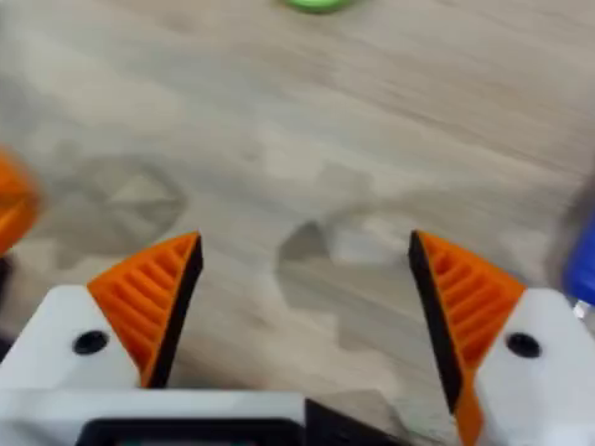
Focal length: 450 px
Operator: i need the depth for the point at (x=327, y=198)
A. 376 mm
B. 570 mm
C. 865 mm
Robot: A
Operator: Is it more than 170 mm from the camera to the point at (x=234, y=279)?
A. No
B. Yes
Robot: B
Operator: What's the camera's distance to the point at (x=398, y=104)?
A. 210 mm
B. 122 mm
C. 363 mm
D. 71 mm
Robot: C
